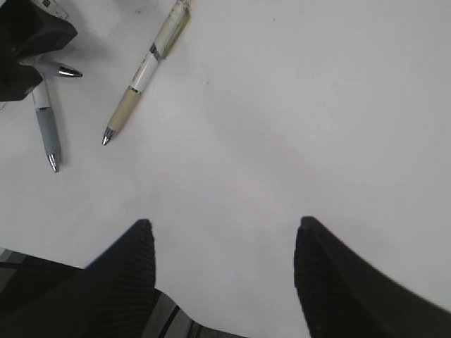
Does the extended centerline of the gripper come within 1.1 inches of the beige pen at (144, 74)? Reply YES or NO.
NO.
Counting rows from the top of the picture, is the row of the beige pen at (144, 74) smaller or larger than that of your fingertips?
Smaller.
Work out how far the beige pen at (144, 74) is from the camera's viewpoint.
11.4 inches.
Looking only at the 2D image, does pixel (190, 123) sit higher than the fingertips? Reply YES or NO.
YES.
